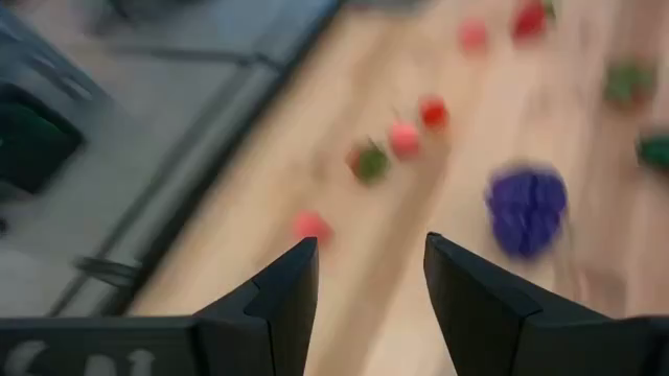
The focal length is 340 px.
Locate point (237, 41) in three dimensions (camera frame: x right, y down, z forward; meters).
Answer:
(-0.697, -1.047, 2.346)

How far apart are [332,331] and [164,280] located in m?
0.181

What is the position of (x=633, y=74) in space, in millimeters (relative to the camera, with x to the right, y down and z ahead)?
(222, -88, 252)

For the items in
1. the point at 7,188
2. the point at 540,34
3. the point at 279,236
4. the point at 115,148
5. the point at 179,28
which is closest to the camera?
the point at 279,236

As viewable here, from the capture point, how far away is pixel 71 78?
2584 mm

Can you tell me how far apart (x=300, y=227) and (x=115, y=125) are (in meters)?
2.510

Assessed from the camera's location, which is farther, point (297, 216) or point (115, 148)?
point (115, 148)

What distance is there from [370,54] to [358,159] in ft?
0.595

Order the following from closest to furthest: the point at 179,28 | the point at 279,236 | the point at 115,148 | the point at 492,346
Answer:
1. the point at 492,346
2. the point at 279,236
3. the point at 115,148
4. the point at 179,28

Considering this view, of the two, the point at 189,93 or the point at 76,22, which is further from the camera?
the point at 76,22

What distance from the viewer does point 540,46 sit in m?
0.330

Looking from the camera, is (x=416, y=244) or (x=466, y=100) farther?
(x=466, y=100)

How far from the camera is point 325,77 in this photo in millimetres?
412

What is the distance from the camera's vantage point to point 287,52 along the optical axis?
0.438 m

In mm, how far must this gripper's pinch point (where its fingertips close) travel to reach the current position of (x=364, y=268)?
163

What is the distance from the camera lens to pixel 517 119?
294mm

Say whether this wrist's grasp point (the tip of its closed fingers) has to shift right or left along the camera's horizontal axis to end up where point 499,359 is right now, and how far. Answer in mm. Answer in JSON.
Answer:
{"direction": "right", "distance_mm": 21}

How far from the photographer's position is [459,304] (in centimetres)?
8.0

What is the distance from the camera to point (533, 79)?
1.021 feet

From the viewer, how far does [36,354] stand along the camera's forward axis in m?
0.036

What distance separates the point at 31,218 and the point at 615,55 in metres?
2.696

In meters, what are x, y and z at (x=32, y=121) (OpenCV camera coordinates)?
(-1.896, -0.435, 2.084)

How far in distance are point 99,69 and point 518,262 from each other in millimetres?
3575

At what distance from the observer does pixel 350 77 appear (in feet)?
1.302

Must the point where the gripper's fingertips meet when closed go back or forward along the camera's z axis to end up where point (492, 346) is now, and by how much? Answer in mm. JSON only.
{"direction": "back", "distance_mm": 43}

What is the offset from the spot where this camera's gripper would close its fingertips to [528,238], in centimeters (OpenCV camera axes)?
(11.1, 1.1, 10.4)

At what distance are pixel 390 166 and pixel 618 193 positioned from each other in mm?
169
